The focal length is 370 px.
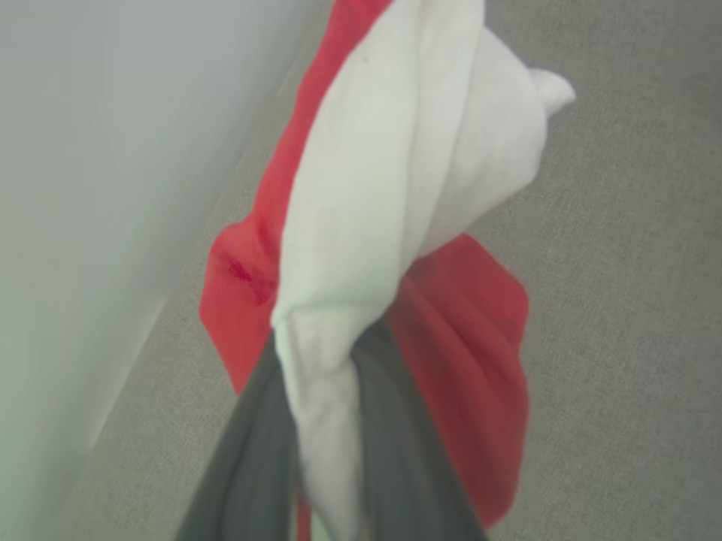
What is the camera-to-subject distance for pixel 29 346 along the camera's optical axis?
397 millimetres

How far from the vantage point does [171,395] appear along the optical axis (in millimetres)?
314

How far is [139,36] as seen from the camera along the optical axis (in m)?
0.361

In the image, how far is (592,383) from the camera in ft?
0.782

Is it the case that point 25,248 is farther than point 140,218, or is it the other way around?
point 140,218

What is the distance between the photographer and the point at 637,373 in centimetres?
23.6

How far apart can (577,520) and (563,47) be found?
34.5 cm

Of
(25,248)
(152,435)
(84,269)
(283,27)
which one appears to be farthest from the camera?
(283,27)

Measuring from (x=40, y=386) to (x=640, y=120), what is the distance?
0.675 metres

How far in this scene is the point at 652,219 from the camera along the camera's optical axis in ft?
0.829

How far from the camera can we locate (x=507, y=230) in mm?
270

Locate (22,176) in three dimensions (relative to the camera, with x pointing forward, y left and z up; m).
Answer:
(0.323, 0.323, 0.090)

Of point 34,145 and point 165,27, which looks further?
point 165,27

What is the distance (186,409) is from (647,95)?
44.5cm

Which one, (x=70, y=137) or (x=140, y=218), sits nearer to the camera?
(x=70, y=137)

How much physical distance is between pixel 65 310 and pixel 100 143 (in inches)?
8.07

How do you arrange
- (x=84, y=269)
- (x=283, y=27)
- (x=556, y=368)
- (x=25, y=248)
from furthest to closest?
(x=283, y=27)
(x=84, y=269)
(x=25, y=248)
(x=556, y=368)

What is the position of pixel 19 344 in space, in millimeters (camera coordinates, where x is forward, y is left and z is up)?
(386, 384, -84)

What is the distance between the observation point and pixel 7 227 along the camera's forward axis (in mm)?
329

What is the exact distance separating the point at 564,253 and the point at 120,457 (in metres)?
0.402

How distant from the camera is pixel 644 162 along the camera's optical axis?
26.2cm

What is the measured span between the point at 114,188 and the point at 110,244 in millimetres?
72

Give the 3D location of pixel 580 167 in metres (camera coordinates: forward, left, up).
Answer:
(0.269, -0.160, 0.075)
